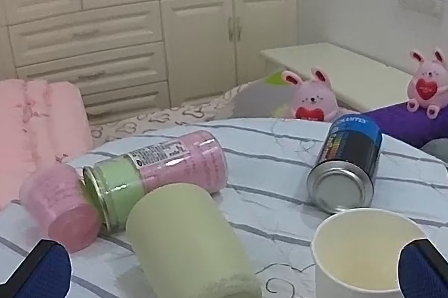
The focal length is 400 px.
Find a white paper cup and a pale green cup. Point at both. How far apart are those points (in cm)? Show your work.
White paper cup: pixel (356, 246), depth ~ 23.9 cm
Pale green cup: pixel (195, 264), depth ~ 24.6 cm
Offset across the image ~ 10.4 cm
Depth offset = 24.6 - 23.9 = 0.7 cm
Distance = sqrt(offset across the image**2 + depth offset**2) = sqrt(10.4**2 + 0.7**2) = 10.4 cm
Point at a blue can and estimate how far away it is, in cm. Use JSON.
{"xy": [342, 177], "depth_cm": 35.1}
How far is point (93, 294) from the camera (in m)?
0.29
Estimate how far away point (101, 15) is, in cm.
184.1
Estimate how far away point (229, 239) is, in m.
0.27
